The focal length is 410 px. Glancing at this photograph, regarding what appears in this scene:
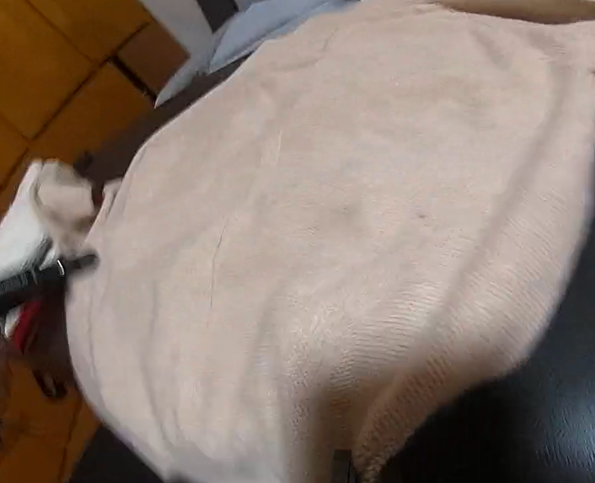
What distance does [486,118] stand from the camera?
176 mm

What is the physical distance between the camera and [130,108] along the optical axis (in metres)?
1.379

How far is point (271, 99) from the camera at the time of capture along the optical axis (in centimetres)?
30.1

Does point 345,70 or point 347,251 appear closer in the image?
point 347,251

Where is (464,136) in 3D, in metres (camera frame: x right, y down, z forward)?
(0.073, -0.051, 0.174)

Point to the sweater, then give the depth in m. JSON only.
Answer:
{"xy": [362, 205], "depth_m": 0.179}

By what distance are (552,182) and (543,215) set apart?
0.017 meters

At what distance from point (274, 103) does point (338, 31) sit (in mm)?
111

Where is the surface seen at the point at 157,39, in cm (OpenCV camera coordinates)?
(-58.8, -86.2, 149.3)

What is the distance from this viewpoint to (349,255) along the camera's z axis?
0.530 feet

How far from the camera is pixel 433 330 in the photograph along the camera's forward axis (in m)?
0.123

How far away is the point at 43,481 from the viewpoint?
3.307 ft

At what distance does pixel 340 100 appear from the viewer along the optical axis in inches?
9.85

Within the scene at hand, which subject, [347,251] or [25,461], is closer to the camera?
[347,251]

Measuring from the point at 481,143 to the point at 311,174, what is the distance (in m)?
0.087

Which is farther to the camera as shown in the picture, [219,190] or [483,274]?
[219,190]

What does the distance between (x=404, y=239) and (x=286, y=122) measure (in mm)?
144

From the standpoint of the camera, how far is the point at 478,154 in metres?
0.162
